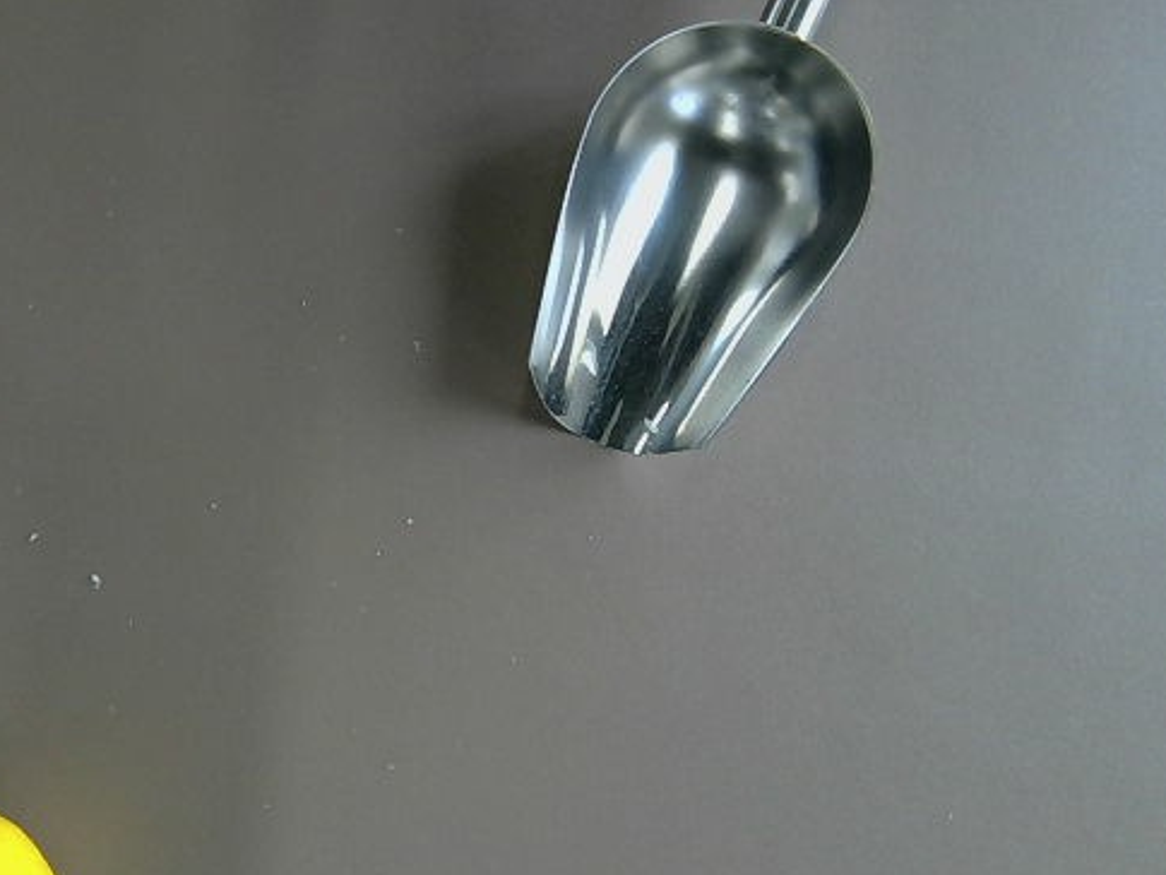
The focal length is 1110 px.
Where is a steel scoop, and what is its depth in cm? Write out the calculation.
Pixel: (717, 191)
Endpoints: (601, 94), (868, 183)
Size in the image = sqrt((868 - 601)^2 + (183 - 94)^2) = 281 px
True size ≈ 9.3 cm
Distance from the camera = focal length * true size / size in the image = 1110 * 9.3 / 281 = 36.7 cm
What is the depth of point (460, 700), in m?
0.399
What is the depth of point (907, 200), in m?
0.415
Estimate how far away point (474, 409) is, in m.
0.406
